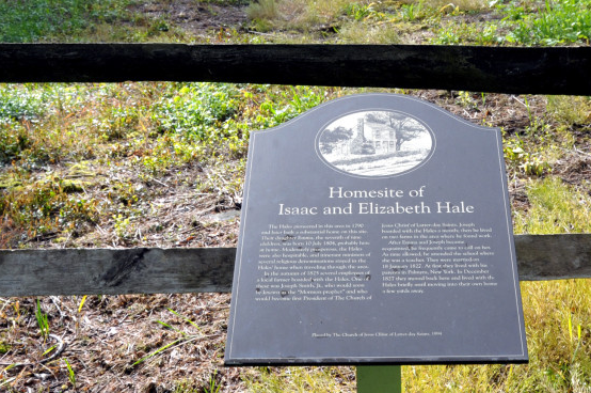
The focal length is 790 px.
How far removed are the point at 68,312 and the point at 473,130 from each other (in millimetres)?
2279

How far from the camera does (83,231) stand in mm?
4365

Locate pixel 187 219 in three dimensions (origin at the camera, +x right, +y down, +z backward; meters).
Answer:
(-0.58, 0.12, -4.38)

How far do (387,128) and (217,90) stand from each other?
12.8ft

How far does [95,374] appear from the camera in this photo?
333 centimetres

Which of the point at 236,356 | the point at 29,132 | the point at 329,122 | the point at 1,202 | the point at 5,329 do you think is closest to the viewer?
the point at 236,356

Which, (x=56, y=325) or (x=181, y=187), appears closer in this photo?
(x=56, y=325)

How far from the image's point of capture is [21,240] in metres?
4.25

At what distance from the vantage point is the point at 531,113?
17.8ft

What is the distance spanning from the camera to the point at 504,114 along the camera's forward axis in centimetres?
546

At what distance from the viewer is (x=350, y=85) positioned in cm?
306

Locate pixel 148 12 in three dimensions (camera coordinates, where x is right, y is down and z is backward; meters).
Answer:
(-1.59, -2.01, -8.66)

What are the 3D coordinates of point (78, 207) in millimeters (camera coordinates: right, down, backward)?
(-1190, 55, -4522)

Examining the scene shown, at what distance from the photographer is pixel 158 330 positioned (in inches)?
141

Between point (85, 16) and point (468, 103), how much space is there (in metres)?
4.63

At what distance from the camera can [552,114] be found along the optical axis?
5333 millimetres

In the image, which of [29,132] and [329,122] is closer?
[329,122]

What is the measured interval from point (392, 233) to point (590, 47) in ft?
4.46

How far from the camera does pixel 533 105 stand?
5.58 m

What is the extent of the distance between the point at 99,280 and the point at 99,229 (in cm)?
176

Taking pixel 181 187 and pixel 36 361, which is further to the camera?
pixel 181 187

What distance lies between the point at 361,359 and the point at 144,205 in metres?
2.89

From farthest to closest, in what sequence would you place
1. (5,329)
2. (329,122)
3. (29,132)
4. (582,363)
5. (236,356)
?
(29,132) → (5,329) → (582,363) → (329,122) → (236,356)
